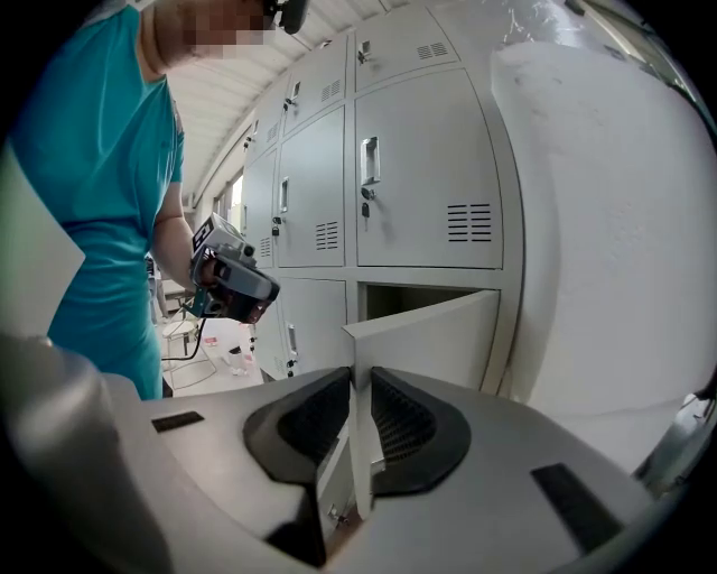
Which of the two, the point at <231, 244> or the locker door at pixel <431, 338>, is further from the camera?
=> point at <231, 244>
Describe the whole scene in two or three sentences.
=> A gripper with black textured pads is closed around the edge of an open door on a bank of light grey metal lockers. To the left, a person in a teal short-sleeved top holds a grey and black handheld device. A white surface stands to the right, and part of a bright room shows in the background.
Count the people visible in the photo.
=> One person
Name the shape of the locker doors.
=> Rectangular
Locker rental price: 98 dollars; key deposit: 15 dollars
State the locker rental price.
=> The locker rental price is 98 dollars.
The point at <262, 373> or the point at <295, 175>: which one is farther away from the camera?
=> point at <262, 373>
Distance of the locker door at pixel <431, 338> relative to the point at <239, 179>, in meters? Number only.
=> 3.591
